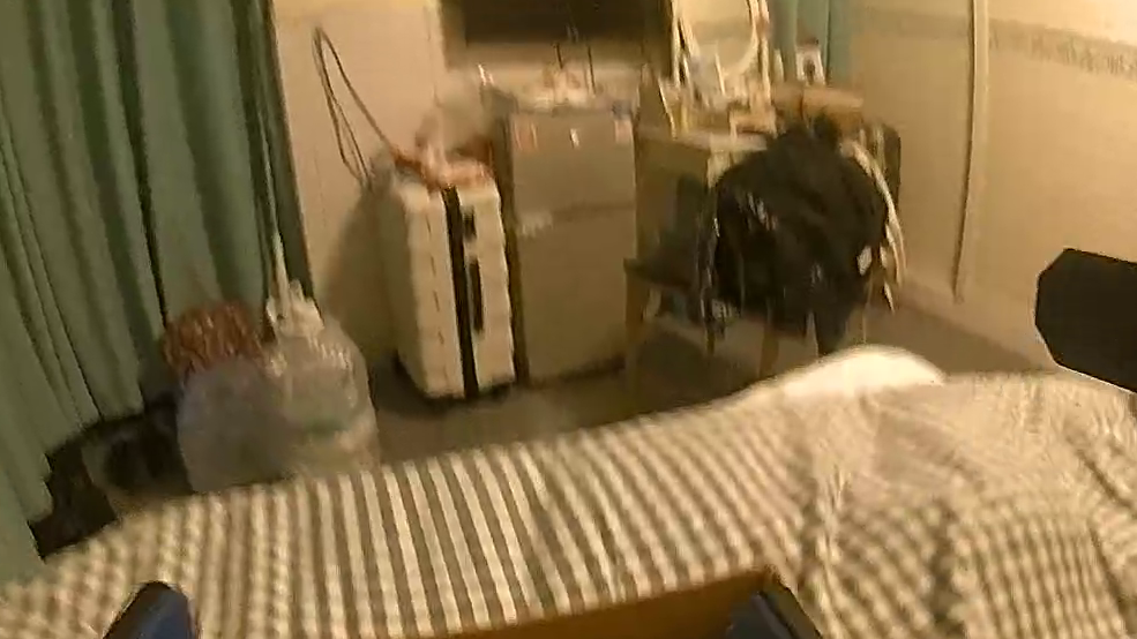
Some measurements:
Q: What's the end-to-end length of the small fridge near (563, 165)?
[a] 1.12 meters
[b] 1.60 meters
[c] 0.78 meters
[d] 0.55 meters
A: c
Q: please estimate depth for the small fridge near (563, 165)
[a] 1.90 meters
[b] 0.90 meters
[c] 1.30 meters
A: a
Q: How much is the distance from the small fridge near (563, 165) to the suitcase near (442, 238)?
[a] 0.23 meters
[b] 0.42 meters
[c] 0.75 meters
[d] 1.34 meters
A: b
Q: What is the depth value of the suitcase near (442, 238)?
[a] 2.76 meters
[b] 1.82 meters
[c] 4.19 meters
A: b
